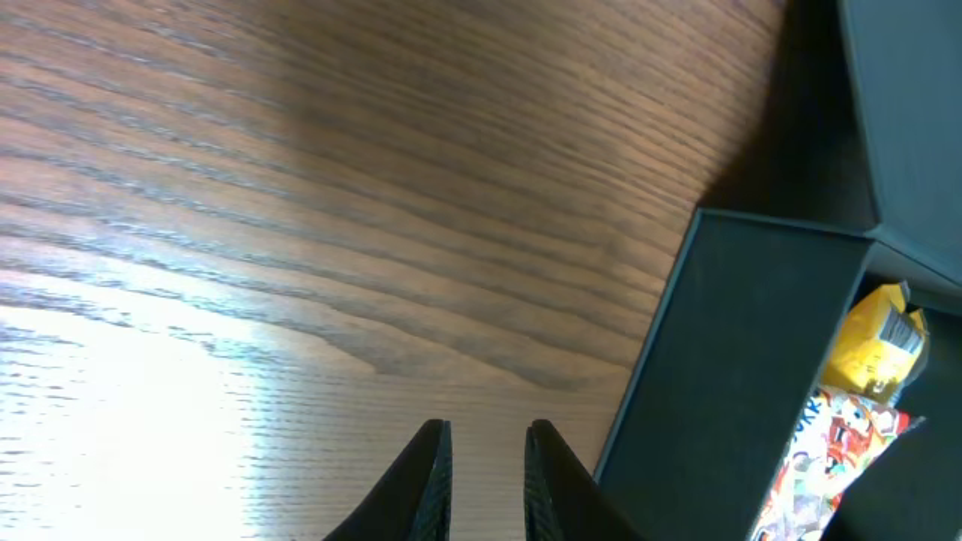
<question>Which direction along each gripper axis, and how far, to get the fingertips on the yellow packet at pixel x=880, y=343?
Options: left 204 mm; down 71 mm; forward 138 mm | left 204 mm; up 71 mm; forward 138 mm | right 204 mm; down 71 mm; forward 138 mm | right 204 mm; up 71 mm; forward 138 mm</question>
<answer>right 204 mm; down 71 mm; forward 138 mm</answer>
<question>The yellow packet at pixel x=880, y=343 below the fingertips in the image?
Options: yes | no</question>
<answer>no</answer>
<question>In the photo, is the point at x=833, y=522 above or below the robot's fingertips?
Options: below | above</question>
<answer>below</answer>
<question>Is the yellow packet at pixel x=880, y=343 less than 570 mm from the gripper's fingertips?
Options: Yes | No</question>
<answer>Yes</answer>
